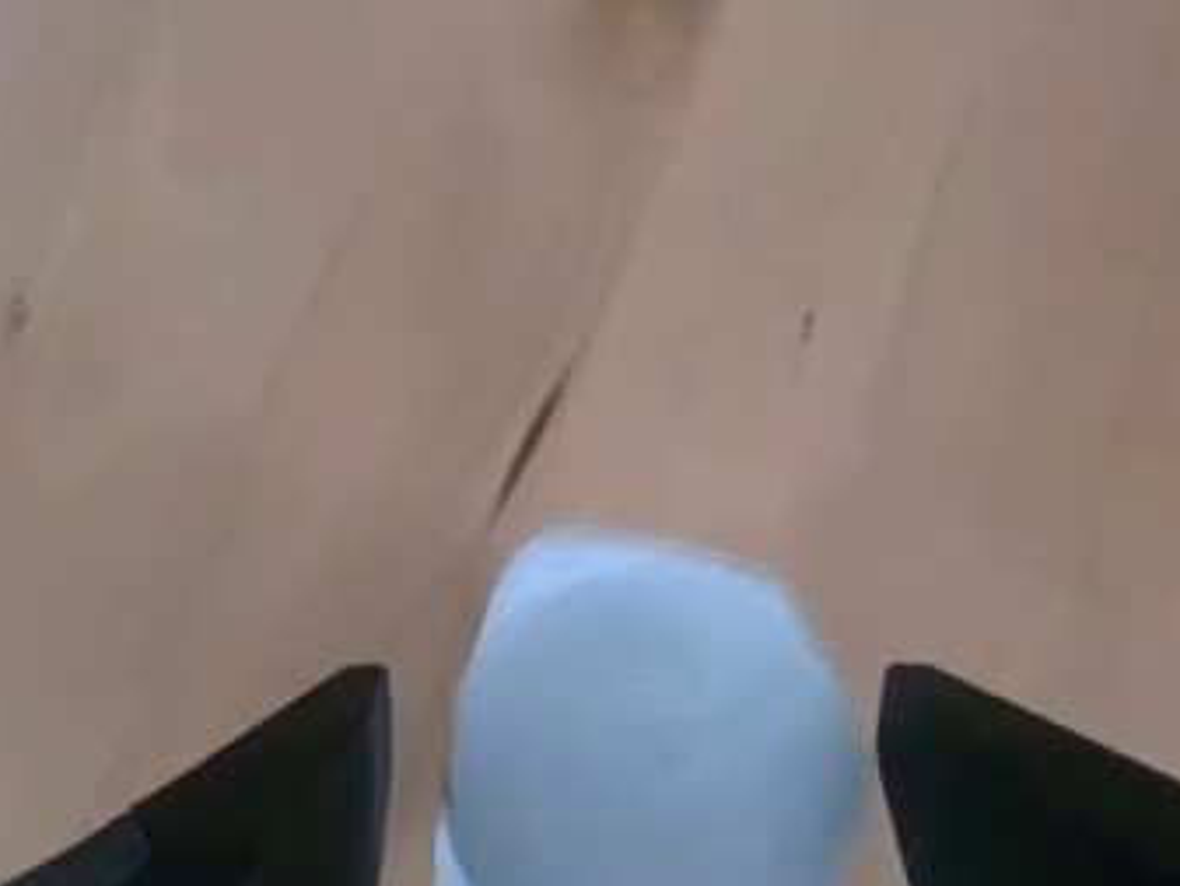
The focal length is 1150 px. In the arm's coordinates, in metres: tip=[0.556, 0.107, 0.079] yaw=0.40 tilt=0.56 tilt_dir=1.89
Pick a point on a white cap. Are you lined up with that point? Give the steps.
White cap: at (646, 754)
Where the gripper would land: (653, 736)
Error right in the image ≈ -0.001 m
Error up in the image ≈ -0.002 m
Image right, in the arm's axes = (cos(yaw), sin(yaw)) = (cos(0.40), sin(0.40)) = (0.921, 0.389)
Image up, in the arm's axes = (-sin(yaw), cos(yaw)) = (-0.389, 0.921)
Move = error right · image right + error up · image up = -0.001 · (0.921, 0.389) + (-0.002) · (-0.389, 0.921) = (0.000, -0.002) m
Goal = tip + move = (0.556, 0.107) + (0.000, -0.002) = (0.556, 0.105) m
Length of the move = √(0.000² + (-0.002)²) = 0.002 m
Lined up (within 0.02 m)? 0.002 < 0.02, so yes
